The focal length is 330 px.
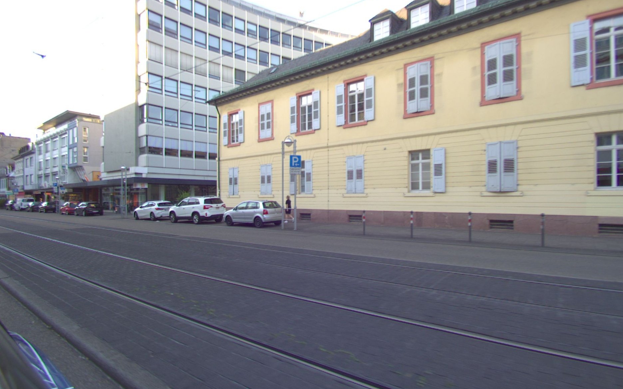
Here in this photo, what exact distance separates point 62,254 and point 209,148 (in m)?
32.3

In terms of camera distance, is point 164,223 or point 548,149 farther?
point 164,223

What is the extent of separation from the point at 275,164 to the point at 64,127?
1830 inches

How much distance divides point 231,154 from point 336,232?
42.8 feet

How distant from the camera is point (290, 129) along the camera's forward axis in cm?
2114

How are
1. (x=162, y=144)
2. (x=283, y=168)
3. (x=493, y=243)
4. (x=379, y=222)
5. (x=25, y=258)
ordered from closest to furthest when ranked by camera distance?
(x=25, y=258), (x=493, y=243), (x=379, y=222), (x=283, y=168), (x=162, y=144)

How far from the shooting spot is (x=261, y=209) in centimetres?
1737

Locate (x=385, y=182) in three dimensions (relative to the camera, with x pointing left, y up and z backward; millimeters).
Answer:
(-3790, 607, -17116)

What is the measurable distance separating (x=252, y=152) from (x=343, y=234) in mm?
11527

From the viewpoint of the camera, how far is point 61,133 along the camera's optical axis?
51.0 metres

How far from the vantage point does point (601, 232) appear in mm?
12043

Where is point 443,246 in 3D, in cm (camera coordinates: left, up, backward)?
(-422, -161, -1074)

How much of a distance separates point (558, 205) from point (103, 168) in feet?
149

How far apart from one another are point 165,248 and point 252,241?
11.0 ft

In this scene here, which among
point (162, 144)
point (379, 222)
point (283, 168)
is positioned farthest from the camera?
point (162, 144)

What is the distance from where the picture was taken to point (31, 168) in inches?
2442

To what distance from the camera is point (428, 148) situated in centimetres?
1583

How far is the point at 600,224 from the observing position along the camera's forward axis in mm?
12017

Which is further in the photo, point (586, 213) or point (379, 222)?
point (379, 222)

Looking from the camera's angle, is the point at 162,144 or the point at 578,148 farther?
the point at 162,144

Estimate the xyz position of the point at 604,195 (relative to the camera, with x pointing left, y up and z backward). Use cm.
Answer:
(-1032, -2, -1198)

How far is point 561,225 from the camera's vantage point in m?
12.7

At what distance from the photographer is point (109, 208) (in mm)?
40387
